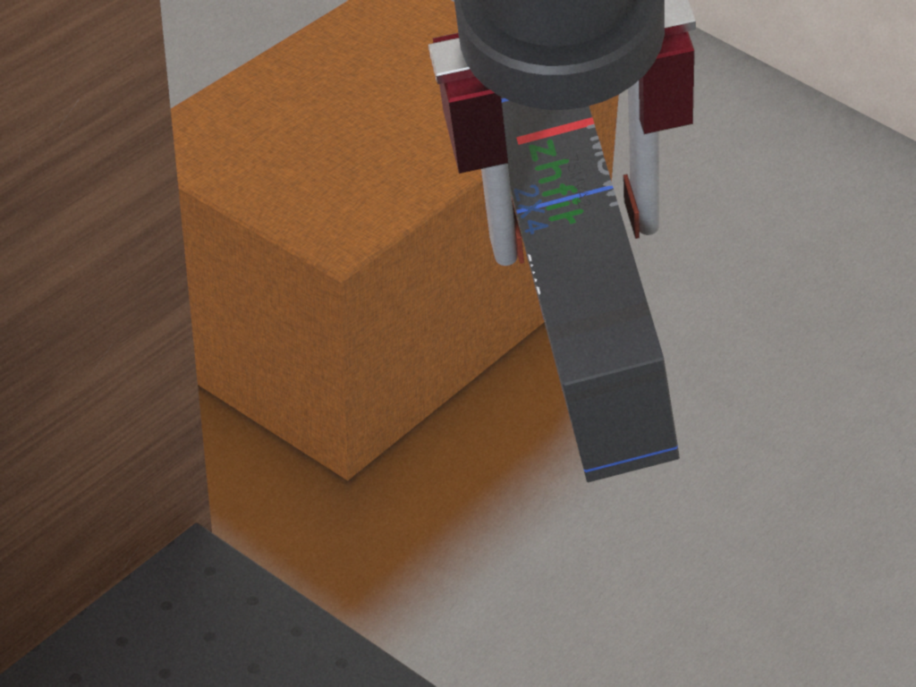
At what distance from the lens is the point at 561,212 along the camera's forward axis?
84.0cm

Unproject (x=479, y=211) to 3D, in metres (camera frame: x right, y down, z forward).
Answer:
(0.026, -0.161, 2.504)

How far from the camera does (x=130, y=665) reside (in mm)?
1138

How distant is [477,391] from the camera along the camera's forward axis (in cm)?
267.9

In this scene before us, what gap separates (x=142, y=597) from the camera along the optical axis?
117.4 centimetres

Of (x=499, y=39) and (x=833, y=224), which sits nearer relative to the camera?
(x=499, y=39)

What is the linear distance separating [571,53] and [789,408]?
6.529 ft

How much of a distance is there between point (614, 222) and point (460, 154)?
0.085m

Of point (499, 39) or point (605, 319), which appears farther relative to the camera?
point (605, 319)

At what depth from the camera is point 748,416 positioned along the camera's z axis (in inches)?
104.39

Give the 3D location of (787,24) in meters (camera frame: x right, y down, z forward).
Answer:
(0.508, -0.492, 3.170)

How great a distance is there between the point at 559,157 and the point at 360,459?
1.721 meters

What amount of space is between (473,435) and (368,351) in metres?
0.238

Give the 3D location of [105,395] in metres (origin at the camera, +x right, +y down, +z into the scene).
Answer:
(-0.187, 0.028, 1.092)

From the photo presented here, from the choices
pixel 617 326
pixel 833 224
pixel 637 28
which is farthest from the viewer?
pixel 833 224

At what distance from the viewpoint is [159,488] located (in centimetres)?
117.2

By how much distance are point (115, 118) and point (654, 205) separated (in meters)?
0.295

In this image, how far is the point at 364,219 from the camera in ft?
7.916

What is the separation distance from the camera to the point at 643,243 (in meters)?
2.908

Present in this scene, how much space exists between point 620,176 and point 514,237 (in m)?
2.193

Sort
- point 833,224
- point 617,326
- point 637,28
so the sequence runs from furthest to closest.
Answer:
point 833,224 → point 617,326 → point 637,28

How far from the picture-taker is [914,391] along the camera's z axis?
2691mm
